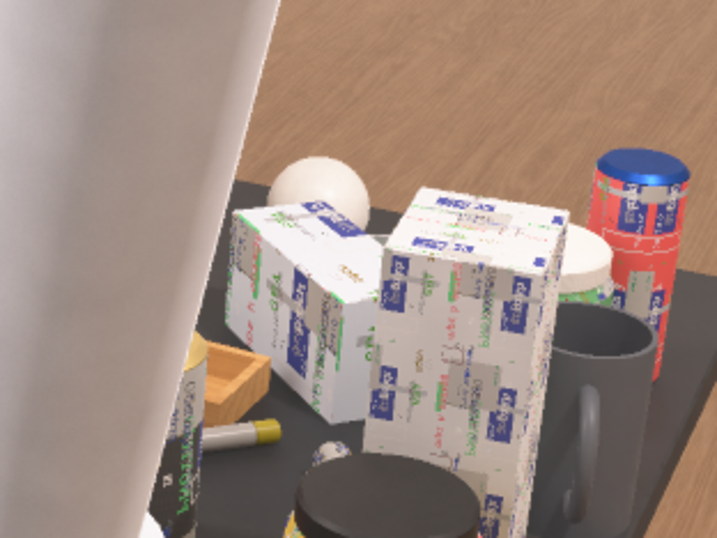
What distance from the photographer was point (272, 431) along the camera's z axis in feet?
3.853

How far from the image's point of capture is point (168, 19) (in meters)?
0.493

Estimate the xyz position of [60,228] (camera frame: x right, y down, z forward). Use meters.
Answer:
(-0.073, -0.010, 0.532)

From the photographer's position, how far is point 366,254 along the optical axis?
1.245 meters

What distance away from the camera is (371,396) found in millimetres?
931

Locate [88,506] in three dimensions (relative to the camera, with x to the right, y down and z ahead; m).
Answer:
(-0.075, 0.066, 0.600)

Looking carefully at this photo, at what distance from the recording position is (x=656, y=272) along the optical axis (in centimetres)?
125.7

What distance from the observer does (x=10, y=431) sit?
577 mm

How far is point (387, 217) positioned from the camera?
1.511 metres

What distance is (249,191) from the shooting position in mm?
1533

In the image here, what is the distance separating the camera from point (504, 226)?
3.075ft

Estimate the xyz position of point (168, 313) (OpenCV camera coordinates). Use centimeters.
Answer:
(-4.9, 1.2, 56.3)
